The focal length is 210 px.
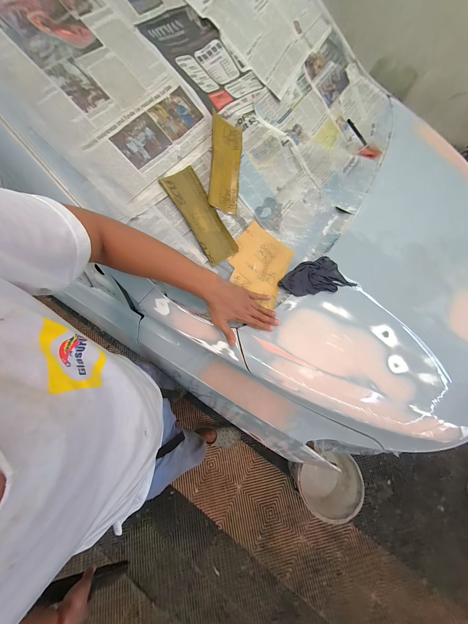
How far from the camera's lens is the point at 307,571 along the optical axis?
1093 millimetres

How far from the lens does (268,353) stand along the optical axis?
53.6cm

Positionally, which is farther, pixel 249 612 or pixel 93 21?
pixel 249 612

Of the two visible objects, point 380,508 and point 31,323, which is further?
point 380,508

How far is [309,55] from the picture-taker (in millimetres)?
662

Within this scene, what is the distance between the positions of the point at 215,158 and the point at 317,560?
6.119 feet

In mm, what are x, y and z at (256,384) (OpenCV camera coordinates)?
(60, 193, 558)

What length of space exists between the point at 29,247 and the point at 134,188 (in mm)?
310

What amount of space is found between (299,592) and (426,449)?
114.5 cm

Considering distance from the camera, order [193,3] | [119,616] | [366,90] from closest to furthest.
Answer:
[193,3]
[366,90]
[119,616]

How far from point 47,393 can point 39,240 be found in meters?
0.170

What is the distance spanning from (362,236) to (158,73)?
2.187ft

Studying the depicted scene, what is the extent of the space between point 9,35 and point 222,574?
1.999m

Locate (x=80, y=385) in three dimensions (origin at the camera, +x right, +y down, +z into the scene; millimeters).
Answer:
(-188, 89, 255)

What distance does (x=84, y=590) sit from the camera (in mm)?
445

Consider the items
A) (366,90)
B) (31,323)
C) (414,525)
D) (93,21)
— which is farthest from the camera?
(414,525)

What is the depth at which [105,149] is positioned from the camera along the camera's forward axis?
17.48 inches

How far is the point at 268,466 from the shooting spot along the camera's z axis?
1.250m

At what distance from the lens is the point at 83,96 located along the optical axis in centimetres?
42.4

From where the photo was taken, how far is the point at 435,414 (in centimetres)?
59.0

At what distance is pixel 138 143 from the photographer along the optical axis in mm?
465

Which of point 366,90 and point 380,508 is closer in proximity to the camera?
point 366,90

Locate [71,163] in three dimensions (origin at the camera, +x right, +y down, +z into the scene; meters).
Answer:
(-0.328, -0.301, 0.422)
